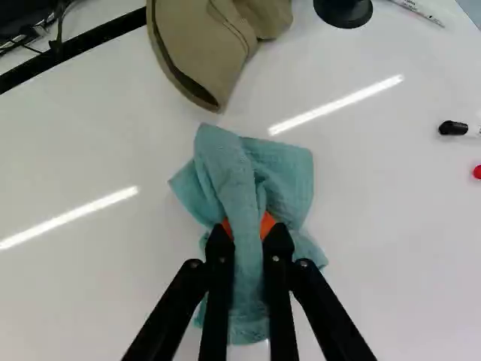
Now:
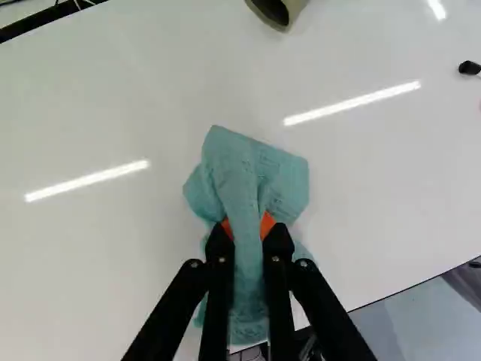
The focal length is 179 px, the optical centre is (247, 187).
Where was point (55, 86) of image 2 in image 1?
out of view
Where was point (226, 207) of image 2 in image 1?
moved
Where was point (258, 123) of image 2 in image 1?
[191, 239]
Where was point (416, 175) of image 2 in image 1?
[396, 285]
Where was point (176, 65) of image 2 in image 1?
[85, 172]
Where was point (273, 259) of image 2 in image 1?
on the gripper
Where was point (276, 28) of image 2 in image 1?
[206, 107]
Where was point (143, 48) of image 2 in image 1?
[45, 153]
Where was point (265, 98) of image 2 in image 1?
hidden
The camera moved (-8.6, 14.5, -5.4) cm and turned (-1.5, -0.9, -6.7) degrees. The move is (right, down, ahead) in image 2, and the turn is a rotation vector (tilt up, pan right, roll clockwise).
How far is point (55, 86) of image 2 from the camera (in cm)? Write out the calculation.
Same point in image 1: out of view, so can't triangulate
Estimated depth ≈ 27.9 cm
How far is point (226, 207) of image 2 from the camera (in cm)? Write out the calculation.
Same point in image 1: it moved, so can't triangulate
Estimated depth ≈ 12.3 cm
